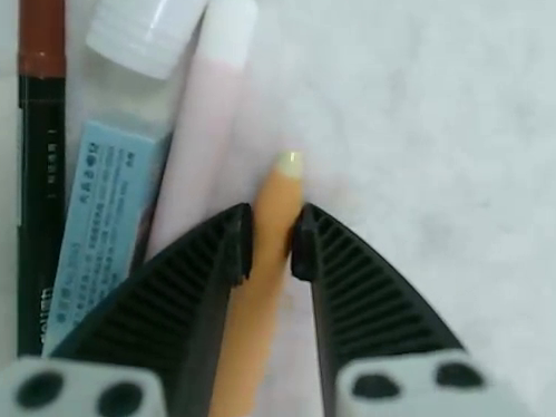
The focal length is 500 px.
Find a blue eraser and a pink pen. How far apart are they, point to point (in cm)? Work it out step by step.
Blue eraser: at (99, 209), depth ≈ 12.9 cm
Pink pen: at (205, 132), depth ≈ 13.3 cm
Gap across the image ≈ 3.3 cm
Depth gap = 13.3 - 12.9 = 0.4 cm
Straight-line distance = √(gap across the image² + depth gap²) = √(3.3² + 0.4²) = 3.3 cm
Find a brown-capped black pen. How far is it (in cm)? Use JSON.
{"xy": [38, 153], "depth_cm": 13.1}
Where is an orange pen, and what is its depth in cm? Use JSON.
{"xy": [266, 253], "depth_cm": 13.2}
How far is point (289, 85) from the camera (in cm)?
14.3
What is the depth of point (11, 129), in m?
0.140
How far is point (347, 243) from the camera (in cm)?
11.7
